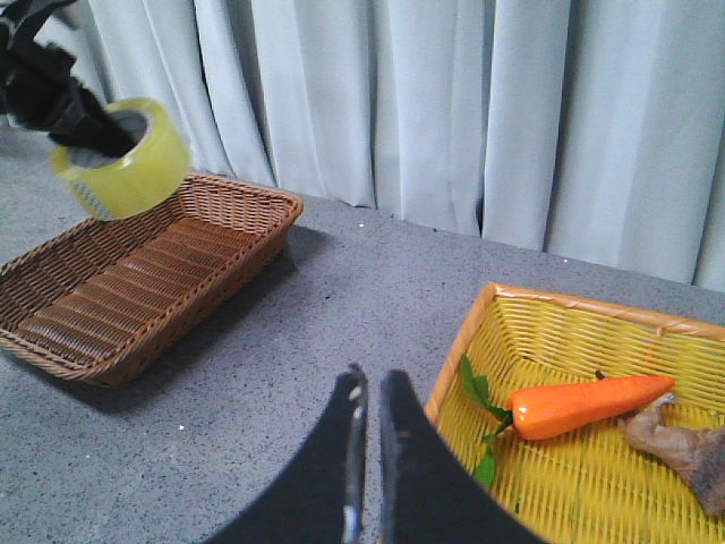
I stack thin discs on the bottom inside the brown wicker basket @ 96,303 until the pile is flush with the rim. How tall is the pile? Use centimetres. 5.7
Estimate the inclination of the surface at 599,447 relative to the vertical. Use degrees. 88
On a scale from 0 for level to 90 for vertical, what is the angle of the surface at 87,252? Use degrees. 67
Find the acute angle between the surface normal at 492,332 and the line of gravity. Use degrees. 60
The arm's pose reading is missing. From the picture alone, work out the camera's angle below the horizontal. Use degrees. 37
